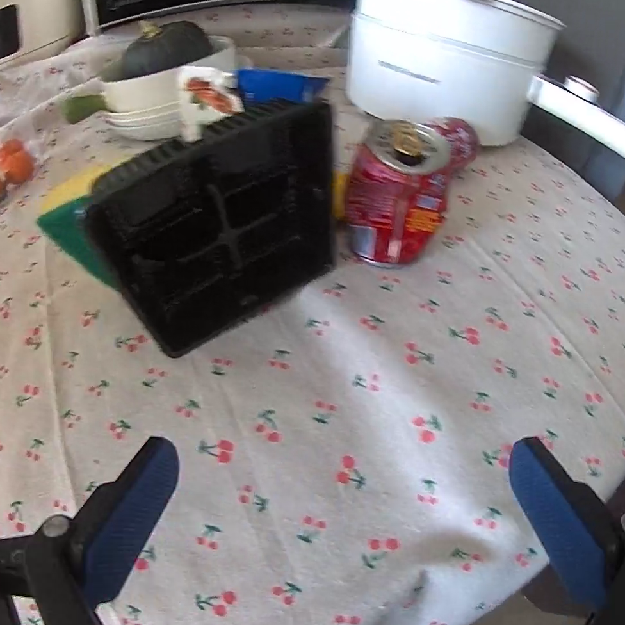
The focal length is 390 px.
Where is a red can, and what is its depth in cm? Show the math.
Location: (396, 203)
Endpoints: (347, 187), (446, 200)
Span in pixels = sqrt((446 - 347)^2 + (200 - 187)^2) = 100 px
True span: about 5.8 cm
Depth = focal length * true span / span in pixels = 390 * 5.8 / 100 = 22.6 cm
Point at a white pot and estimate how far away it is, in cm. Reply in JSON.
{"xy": [435, 47], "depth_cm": 28.6}
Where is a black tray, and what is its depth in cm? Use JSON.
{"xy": [222, 223], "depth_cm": 17.2}
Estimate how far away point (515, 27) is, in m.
0.26
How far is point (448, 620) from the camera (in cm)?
15.2
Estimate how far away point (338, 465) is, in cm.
18.3
